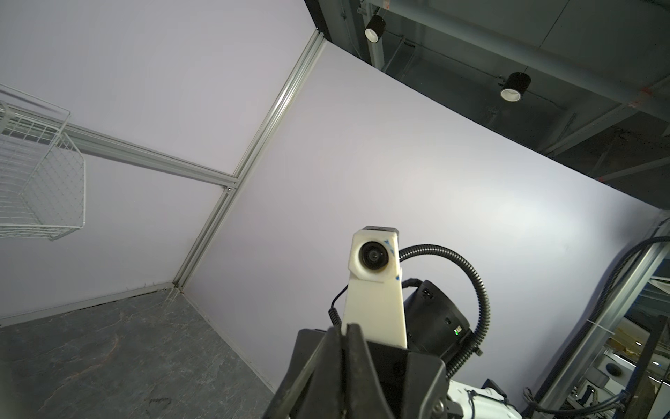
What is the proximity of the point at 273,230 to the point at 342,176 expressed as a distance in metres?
0.288

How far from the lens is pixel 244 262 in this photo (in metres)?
0.800

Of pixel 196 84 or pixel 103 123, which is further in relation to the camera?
pixel 196 84

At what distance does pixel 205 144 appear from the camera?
646 millimetres

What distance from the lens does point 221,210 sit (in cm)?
81.8

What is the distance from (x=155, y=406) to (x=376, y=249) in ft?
2.051

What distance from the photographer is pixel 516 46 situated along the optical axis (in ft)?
5.670

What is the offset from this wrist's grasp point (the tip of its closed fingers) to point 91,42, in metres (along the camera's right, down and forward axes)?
(-0.393, -0.294, 0.278)

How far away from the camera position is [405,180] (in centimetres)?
70.6

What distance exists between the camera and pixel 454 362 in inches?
8.78

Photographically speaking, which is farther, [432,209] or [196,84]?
[432,209]

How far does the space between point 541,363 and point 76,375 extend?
1028 mm

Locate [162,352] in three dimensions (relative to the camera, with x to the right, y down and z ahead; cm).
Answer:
(-44.0, 33.9, 58.4)

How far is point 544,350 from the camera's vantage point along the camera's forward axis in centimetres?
59.4

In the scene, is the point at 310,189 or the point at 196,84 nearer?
the point at 196,84

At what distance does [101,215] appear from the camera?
0.535 m

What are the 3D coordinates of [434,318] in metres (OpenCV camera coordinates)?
(0.090, 0.100, 0.224)

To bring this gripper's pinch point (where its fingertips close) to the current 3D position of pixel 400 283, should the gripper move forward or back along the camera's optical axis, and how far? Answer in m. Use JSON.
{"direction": "forward", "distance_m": 0.077}

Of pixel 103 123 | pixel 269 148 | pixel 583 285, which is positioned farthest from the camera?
pixel 269 148

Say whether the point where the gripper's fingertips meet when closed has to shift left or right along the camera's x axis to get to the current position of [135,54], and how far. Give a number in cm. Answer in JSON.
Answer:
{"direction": "left", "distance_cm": 37.0}

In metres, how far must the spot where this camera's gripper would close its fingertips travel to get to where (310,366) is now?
0.044

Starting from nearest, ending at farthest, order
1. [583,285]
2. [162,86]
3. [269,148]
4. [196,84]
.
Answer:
1. [162,86]
2. [196,84]
3. [583,285]
4. [269,148]

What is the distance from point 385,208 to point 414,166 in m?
0.143

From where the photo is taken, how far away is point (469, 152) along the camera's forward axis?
66.9cm

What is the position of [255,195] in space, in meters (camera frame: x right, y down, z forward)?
(-0.290, -0.036, 0.814)

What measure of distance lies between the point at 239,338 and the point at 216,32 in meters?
0.800

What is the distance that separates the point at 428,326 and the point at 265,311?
66.8cm
